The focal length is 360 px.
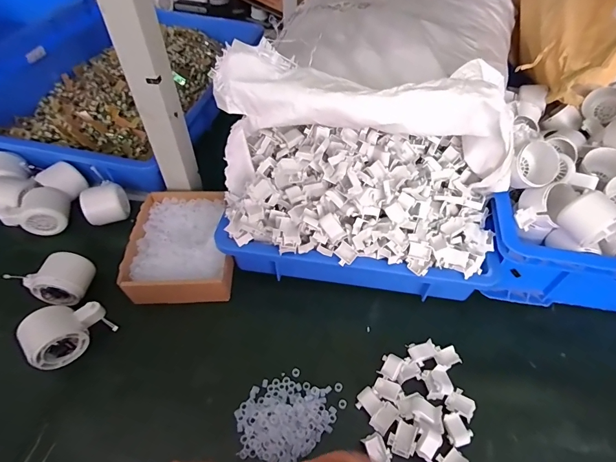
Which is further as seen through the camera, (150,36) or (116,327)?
(116,327)

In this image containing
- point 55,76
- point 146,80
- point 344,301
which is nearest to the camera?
point 146,80

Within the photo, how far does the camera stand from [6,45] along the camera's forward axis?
0.731 meters

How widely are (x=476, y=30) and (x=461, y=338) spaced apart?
50.3 centimetres

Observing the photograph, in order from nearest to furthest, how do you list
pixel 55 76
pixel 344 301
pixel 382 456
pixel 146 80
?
pixel 382 456 < pixel 146 80 < pixel 344 301 < pixel 55 76

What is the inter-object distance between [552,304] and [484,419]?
0.712ft

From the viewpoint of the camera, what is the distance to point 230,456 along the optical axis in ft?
1.301

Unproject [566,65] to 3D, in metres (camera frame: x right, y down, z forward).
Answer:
(0.410, -0.262, 0.546)

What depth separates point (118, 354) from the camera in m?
0.464

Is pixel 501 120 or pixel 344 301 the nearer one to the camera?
pixel 501 120

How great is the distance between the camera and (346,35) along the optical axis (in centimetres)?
54.3

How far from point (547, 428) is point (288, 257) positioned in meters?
0.372

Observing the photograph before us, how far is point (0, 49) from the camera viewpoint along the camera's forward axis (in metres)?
0.719

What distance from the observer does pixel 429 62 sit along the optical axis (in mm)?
464

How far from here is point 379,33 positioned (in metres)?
0.520

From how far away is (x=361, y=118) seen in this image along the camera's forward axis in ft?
1.337

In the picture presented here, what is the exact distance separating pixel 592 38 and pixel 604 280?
400mm

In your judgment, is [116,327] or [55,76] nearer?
[116,327]

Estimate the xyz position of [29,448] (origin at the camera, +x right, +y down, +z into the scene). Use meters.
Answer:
(-0.289, 0.227, 0.406)

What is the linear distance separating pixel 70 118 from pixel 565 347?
89.2 centimetres

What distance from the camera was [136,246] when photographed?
0.529 m

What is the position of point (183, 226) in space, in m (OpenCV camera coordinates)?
(-0.182, -0.007, 0.560)

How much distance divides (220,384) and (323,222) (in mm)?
230
